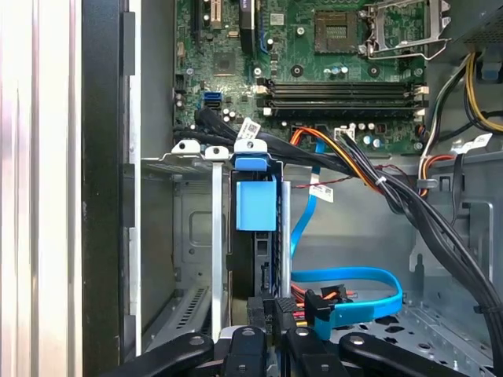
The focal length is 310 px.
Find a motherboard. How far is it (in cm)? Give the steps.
Location: (285, 64)
Endpoints: (176, 72), (424, 77)
Size in pixels = √((424 − 176)² + (77 − 72)²) = 248 px
True size ≈ 24.2 cm
Depth = focal length × true size / size in pixels = 310 × 24.2 / 248 = 30.2 cm
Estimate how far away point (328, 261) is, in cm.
32.5
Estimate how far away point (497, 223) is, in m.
0.211
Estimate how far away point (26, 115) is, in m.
0.330
